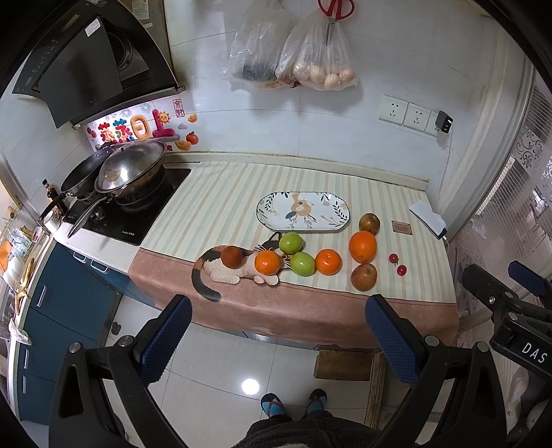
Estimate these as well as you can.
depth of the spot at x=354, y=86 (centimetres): 49.6
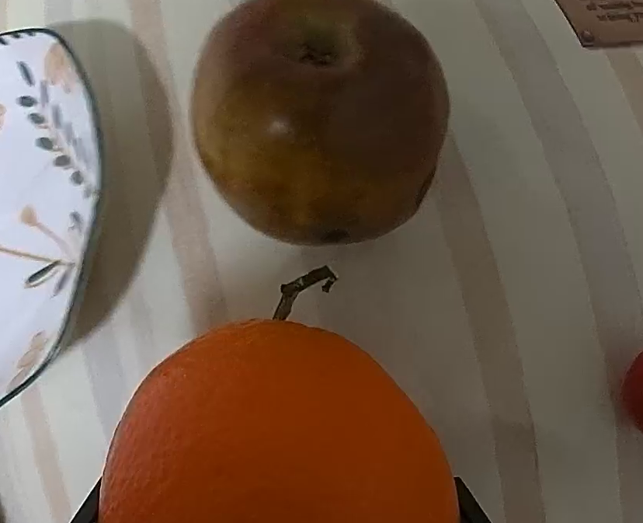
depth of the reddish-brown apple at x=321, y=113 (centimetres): 9.1
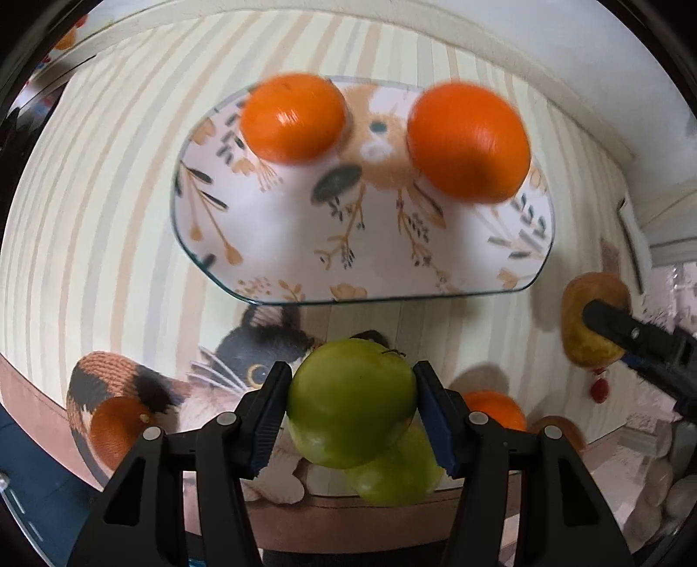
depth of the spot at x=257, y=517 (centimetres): 14.6
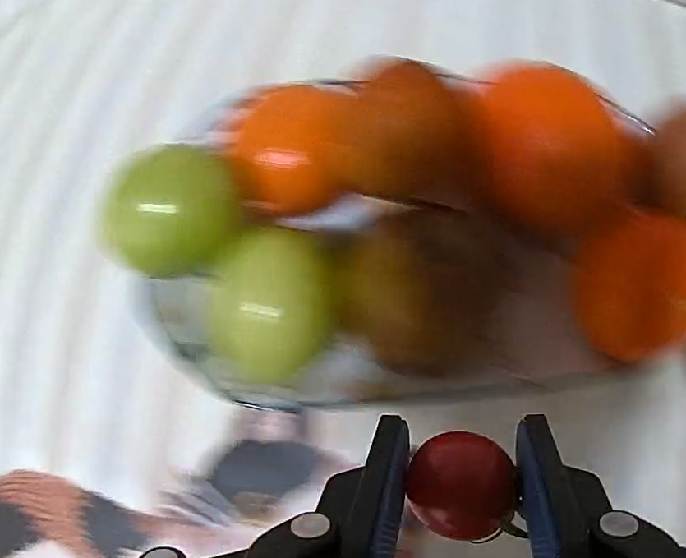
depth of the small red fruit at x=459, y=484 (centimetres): 10.2
